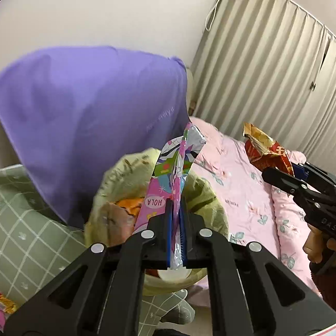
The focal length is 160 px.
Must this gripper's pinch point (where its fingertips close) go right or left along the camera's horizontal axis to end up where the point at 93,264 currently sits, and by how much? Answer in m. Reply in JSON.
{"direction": "left", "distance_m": 0.038}

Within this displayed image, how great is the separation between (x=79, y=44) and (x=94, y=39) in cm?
6.3

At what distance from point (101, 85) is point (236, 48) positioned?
176.5 cm

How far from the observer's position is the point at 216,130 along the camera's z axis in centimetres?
142.1

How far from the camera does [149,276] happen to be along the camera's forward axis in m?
0.164

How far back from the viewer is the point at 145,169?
10.66 inches

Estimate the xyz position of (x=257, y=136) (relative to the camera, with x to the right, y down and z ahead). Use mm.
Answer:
(101, -36, 158)

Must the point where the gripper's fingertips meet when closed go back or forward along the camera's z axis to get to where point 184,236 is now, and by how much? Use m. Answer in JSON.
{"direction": "back", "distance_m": 0.052}

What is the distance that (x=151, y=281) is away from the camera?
0.526ft

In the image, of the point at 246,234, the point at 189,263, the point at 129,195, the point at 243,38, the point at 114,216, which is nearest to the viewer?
the point at 189,263

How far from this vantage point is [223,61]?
4.687 feet

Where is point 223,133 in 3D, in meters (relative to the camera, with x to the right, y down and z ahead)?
(0.721, -0.453, 1.954)

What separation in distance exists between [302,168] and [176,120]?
32.79 inches

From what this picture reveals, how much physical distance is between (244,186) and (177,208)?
3.393ft

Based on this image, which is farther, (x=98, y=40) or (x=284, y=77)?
(x=284, y=77)

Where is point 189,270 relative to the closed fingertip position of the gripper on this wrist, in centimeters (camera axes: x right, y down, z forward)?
(2.3, 10.4, 4.9)

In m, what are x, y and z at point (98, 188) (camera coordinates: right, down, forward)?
(-0.179, 0.053, 0.379)

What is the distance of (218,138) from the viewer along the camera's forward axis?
1.311 m

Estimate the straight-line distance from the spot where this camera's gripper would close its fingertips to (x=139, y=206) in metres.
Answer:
0.143

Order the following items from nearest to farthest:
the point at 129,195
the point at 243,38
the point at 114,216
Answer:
the point at 114,216, the point at 129,195, the point at 243,38

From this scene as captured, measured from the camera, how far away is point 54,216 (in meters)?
0.257

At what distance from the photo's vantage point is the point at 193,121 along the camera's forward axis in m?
1.294

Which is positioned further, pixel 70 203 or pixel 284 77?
pixel 284 77

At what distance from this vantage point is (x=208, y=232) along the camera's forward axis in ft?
0.251

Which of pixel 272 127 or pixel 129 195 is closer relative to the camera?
pixel 129 195

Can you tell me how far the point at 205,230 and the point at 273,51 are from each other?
6.736 feet

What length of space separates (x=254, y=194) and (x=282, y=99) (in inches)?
53.49
